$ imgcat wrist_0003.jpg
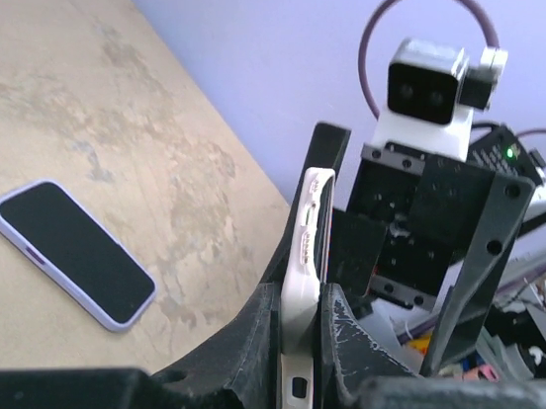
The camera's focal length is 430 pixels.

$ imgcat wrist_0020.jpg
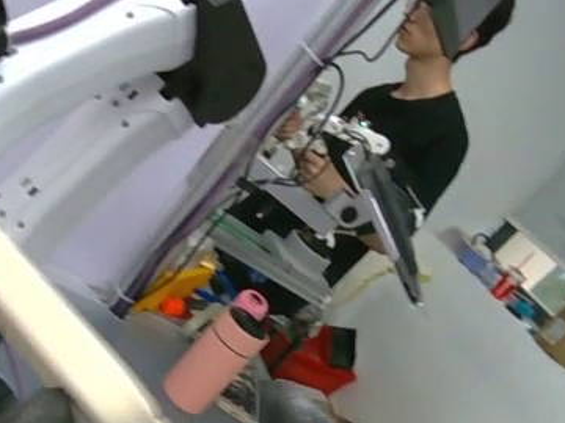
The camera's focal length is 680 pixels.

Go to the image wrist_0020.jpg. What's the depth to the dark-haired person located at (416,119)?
167.1 centimetres

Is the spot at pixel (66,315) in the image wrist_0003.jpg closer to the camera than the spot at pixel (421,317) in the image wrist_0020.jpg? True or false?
True

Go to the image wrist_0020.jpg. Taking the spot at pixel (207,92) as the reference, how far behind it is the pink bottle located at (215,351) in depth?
29.6 centimetres

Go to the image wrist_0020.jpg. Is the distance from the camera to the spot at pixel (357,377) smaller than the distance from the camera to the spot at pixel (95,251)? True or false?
False

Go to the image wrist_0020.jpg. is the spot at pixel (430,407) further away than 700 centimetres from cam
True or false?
False

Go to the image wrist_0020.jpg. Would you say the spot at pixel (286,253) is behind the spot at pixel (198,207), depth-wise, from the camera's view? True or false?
True

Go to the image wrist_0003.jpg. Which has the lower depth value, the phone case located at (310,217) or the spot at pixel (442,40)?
The phone case located at (310,217)

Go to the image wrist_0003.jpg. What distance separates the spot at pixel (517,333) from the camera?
134.1 centimetres

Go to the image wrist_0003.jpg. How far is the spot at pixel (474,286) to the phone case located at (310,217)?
10.4 centimetres

